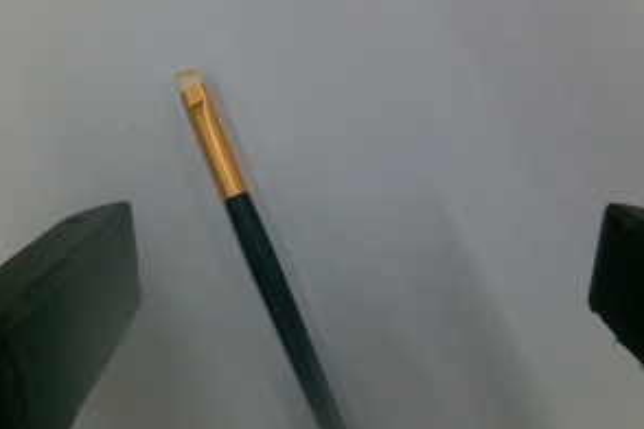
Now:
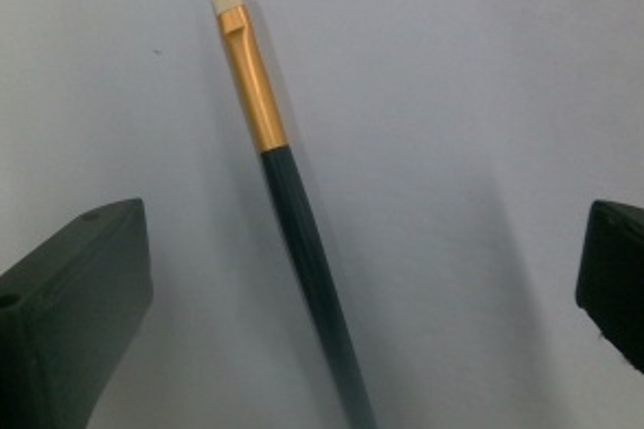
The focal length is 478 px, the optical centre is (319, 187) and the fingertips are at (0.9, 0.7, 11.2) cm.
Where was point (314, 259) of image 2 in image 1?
[277, 287]
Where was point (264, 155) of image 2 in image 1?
[227, 202]
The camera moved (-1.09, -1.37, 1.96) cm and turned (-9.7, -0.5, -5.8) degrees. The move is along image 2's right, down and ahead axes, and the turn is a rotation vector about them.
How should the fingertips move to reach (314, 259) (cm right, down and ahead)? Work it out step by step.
Same point in image 1: (277, 287)
Lens distortion: small
Corrected for the turn = (277, 287) rotated by (9.7, 0.5, 5.8) degrees = (276, 200)
Disparity in y = 200 - 259 = -59 px
Pixels from centre = 200 - 187 = 13 px
Depth = (focal length * move down - pixels from centre * move ahead) / disparity = (478 * (-1.37) - 13 * 1.96) / (-59) = (-654.86 - 25.48) / (-59) = -680.34 / (-59) = 11.5 cm
Right of the camera = (x - centre x) * depth / focal length = (314 - 319) * 11.5 / 478 = -0.1 cm
Down from the camera = (y - centre y) * depth / focal length = (259 - 187) * 11.5 / 478 = 1.7 cm
Offset = (right, down, depth) - fingertips = (-0.1, 1.7, 11.5) - (0.9, 0.7, 11.2) = (-1.0, 1.0, 0.3) cm
Is that point where the fingertips would close? maybe
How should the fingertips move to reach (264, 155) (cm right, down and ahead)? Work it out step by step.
Same point in image 1: (227, 202)
Lens distortion: small
Corrected for the turn = (227, 202) rotated by (9.7, 0.5, 5.8) degrees = (233, 112)
Disparity in y = 112 - 155 = -43 px
Pixels from centre = 112 - 187 = -75 px
Depth = (focal length * move down - pixels from centre * move ahead) / disparity = (478 * (-1.37) - (-75) * 1.96) / (-43) = (-654.86 - (-147)) / (-43) = -507.86 / (-43) = 11.8 cm
Right of the camera = (x - centre x) * depth / focal length = (264 - 319) * 11.8 / 478 = -1.4 cm
Down from the camera = (y - centre y) * depth / focal length = (155 - 187) * 11.8 / 478 = -0.8 cm
Offset = (right, down, depth) - fingertips = (-1.4, -0.8, 11.8) - (0.9, 0.7, 11.2) = (-2.3, -1.5, 0.6) cm
Is that point where the fingertips would close? maybe
